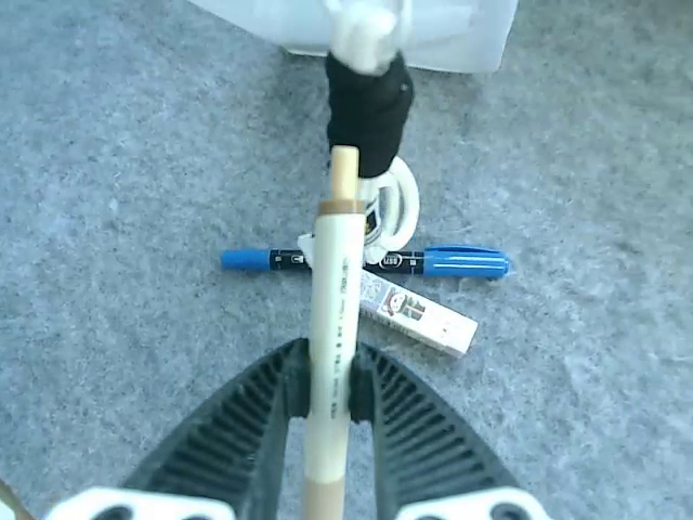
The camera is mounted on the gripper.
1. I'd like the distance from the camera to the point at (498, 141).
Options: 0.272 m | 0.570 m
0.272 m
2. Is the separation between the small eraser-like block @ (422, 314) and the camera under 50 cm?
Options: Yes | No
Yes
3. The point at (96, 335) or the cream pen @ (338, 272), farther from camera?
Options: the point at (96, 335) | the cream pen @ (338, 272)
the point at (96, 335)
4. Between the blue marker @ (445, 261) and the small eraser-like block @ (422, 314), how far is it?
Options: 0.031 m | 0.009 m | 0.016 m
0.031 m
